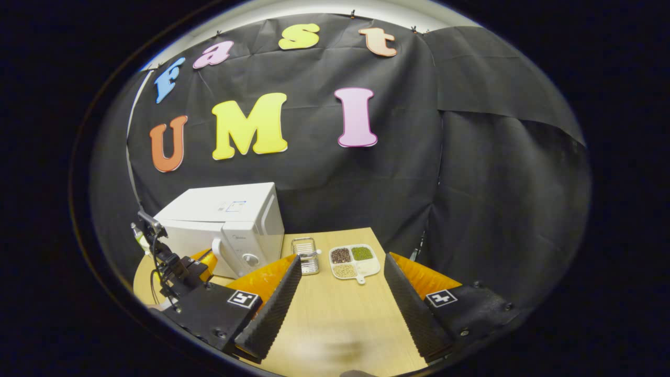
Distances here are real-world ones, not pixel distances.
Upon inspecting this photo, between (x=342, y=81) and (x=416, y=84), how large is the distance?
39.6 cm

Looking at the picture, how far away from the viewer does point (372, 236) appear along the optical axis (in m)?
0.665

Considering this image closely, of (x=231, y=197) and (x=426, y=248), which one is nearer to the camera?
(x=231, y=197)

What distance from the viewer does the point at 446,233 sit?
0.741 m

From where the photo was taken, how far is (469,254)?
56.1cm

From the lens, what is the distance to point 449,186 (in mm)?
720

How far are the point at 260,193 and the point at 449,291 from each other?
0.563m

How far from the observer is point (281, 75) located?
0.556 meters

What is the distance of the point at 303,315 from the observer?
322mm

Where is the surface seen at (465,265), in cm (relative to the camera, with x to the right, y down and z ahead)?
(64.3, 41.0, 57.1)

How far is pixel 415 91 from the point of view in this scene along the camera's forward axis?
0.633 metres

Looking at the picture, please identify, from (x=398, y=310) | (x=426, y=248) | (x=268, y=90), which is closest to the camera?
(x=398, y=310)

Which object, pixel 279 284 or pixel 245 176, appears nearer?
pixel 279 284

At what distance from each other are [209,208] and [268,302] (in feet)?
1.595

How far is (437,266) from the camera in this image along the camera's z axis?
0.778 meters

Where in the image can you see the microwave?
(220, 230)

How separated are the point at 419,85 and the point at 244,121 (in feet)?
2.911

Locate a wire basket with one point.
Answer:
[304,256]

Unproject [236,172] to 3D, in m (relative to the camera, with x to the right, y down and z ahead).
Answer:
(-0.464, -0.109, 0.678)
